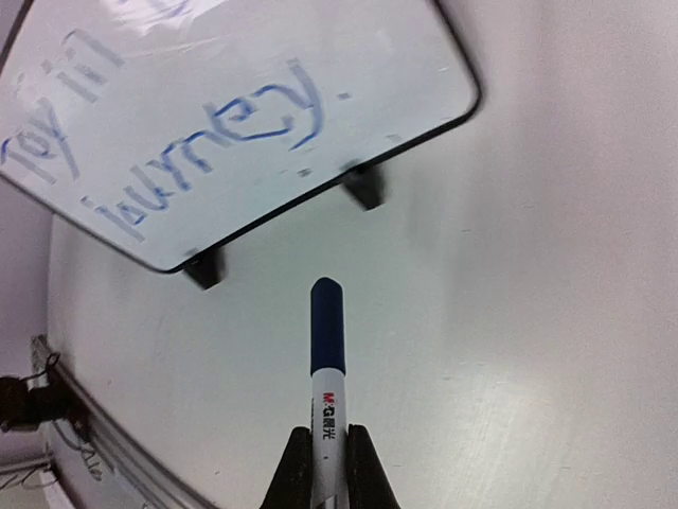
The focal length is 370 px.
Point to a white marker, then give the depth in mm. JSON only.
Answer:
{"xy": [327, 350], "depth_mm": 113}

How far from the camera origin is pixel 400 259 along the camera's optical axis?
0.227 m

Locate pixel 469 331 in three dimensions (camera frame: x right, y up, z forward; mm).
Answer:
(82, -45, 203)

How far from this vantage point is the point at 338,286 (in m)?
0.134

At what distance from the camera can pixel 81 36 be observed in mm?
124

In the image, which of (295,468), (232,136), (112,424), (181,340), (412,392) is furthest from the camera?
(112,424)

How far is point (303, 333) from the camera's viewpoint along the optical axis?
263mm

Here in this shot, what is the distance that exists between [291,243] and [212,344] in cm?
12.5

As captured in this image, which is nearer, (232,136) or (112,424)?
(232,136)

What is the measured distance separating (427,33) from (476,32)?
100mm

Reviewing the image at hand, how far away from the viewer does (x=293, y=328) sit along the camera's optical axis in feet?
0.877

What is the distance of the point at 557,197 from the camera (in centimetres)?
17.9

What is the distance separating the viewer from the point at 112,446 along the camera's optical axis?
41.9 centimetres

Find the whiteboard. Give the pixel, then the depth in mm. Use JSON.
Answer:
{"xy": [404, 64], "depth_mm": 152}

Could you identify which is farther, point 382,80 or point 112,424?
point 112,424

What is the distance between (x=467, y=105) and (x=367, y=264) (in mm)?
118

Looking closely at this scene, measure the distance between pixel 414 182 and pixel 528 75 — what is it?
4.06 inches

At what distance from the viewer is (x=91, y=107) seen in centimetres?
16.2

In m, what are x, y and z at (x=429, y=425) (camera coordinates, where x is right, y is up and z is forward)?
(0.063, -0.109, 0.211)
